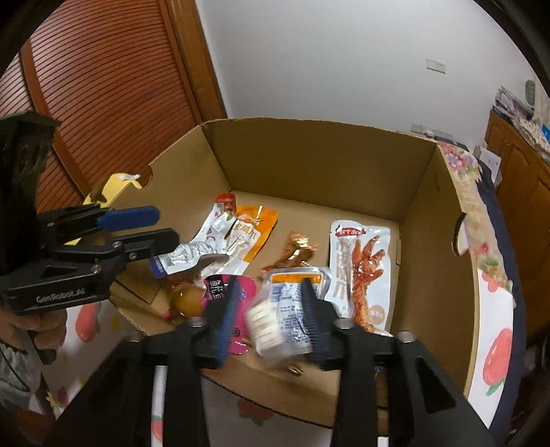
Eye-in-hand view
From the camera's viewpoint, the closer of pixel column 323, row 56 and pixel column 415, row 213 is pixel column 415, row 213.
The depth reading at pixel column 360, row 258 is 7.9 inches.
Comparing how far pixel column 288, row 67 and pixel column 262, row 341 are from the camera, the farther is pixel column 288, row 67.
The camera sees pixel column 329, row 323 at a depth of 3.0 inches.
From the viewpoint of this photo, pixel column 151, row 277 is 9.1 inches away.
